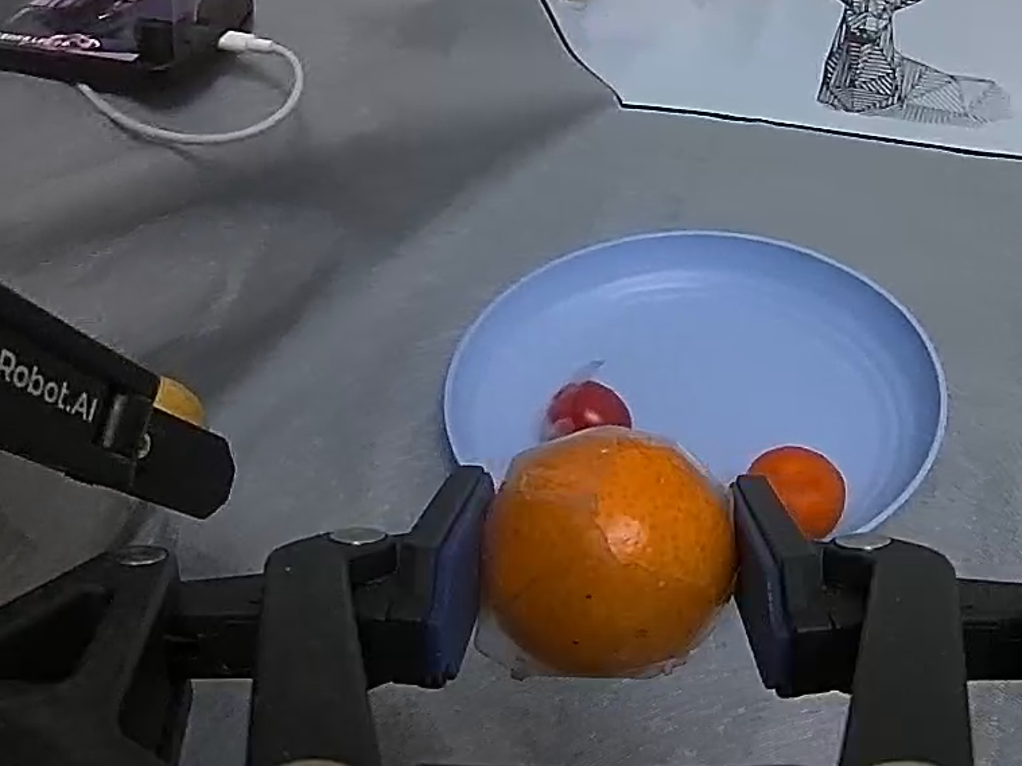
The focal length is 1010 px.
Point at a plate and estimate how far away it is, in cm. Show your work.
Location: (738, 345)
Edges: (466, 331), (944, 409)
Size in the image = √((944 − 466)² + (409 − 331)²) = 484 px
Actual size ≈ 19.9 cm
Distance from the camera = focal length × actual size ÷ size in the image = 1010 × 19.9 ÷ 484 = 41.5 cm
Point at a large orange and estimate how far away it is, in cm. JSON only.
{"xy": [610, 539], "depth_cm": 11.7}
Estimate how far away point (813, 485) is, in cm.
34.2
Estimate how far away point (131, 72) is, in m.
0.355
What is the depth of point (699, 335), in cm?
44.3
